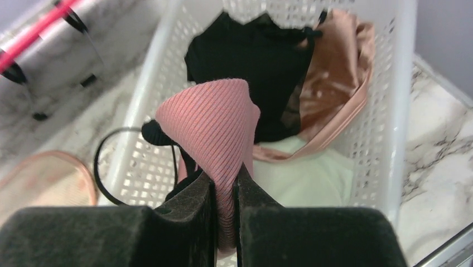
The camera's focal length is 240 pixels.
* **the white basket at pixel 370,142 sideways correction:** right by 13.5 cm
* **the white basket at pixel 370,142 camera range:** 23.2 cm
